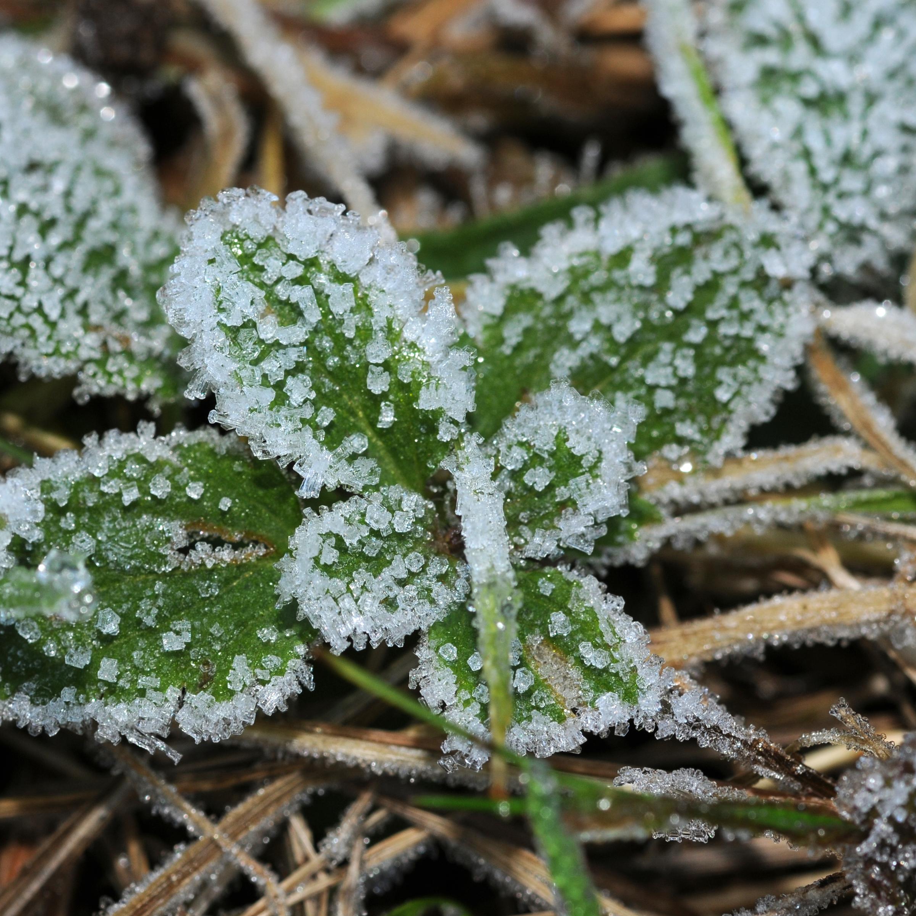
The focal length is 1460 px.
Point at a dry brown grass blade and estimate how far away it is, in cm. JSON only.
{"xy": [855, 614], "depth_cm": 5.9}
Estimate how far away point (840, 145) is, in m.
0.066
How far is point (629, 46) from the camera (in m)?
0.080
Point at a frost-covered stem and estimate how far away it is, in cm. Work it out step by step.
Pixel: (488, 583)
Edges: (473, 436), (503, 791)
Span in pixels = √((503 − 473)² + (791 − 436)²) = 356 px
Real span ≈ 1.2 cm
Distance = focal length × real span ÷ span in pixels = 1460 × 1.2 ÷ 356 = 4.9 cm
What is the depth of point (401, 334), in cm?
5.2
